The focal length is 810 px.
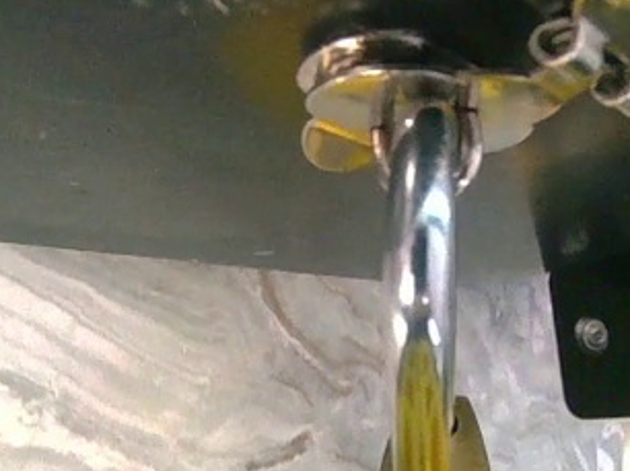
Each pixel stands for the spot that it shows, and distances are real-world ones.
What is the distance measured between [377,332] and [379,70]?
0.174 metres

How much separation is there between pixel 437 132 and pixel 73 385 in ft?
0.378

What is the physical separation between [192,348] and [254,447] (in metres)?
0.032

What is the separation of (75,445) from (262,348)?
5.3 cm

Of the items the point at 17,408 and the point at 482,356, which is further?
the point at 482,356

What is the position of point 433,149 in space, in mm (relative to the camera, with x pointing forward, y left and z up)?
(67, -10, 7)

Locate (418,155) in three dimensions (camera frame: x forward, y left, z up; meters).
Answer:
(0.067, -0.009, 0.007)

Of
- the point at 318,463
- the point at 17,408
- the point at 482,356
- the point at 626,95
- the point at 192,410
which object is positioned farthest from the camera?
the point at 482,356

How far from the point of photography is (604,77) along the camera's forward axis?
6.7 cm

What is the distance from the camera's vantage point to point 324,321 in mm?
216

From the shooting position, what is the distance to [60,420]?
0.520 ft

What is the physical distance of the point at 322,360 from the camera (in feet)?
0.711

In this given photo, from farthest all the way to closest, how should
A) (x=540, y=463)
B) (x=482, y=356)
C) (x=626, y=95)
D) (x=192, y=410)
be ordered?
(x=540, y=463)
(x=482, y=356)
(x=192, y=410)
(x=626, y=95)

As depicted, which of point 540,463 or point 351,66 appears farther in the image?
point 540,463

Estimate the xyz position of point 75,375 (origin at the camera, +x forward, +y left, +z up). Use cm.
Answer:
(16.1, 4.6, -2.7)

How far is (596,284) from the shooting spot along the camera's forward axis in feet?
0.576

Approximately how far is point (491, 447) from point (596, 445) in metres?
0.109

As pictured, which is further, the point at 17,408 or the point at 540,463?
the point at 540,463

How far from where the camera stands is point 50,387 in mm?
157

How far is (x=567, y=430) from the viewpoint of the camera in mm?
343

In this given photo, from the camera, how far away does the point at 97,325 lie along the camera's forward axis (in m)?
0.164

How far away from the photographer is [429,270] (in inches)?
2.67
